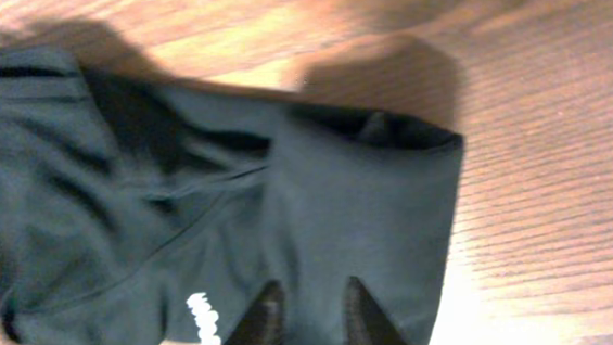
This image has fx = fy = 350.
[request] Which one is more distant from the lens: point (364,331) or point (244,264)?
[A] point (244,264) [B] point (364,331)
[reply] A
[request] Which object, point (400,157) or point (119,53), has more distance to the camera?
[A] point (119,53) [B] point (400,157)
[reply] A
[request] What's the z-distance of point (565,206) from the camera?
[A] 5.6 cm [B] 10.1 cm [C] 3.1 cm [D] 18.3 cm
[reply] D
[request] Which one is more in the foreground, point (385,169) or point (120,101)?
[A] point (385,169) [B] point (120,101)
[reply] A
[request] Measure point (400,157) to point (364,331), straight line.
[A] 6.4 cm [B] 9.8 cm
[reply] B
